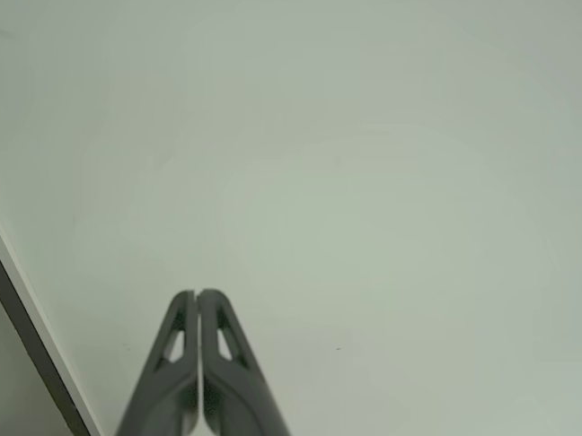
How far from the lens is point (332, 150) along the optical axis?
23.37 inches

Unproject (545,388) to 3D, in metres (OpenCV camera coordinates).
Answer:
(0.428, 0.294, 0.840)

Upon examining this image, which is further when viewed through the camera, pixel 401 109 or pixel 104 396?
pixel 104 396

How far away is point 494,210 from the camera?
653 millimetres

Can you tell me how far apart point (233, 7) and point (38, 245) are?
0.460 m

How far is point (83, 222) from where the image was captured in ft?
2.041

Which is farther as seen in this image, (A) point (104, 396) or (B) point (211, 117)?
(A) point (104, 396)

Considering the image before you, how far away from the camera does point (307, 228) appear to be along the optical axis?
2.141 ft

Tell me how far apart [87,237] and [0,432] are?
1.138 feet

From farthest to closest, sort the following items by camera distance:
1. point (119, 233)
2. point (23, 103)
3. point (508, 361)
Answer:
point (508, 361)
point (119, 233)
point (23, 103)

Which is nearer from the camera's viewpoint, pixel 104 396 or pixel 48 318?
pixel 48 318

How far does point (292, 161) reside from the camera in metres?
0.599

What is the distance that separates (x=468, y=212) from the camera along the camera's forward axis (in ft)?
2.145

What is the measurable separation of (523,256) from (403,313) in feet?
0.595

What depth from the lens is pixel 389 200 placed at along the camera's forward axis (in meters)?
0.638

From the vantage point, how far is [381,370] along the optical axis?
81.3cm

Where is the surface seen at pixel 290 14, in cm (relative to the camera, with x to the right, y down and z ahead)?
(-0.2, -22.6, 50.7)

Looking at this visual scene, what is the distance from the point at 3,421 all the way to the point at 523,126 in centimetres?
84.2

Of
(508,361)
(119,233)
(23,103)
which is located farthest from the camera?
(508,361)

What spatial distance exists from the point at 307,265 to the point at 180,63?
345 millimetres

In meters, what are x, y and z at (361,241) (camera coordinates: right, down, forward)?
(0.097, 0.035, 0.671)

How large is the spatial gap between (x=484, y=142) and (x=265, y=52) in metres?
0.289

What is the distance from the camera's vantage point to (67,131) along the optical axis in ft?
1.792
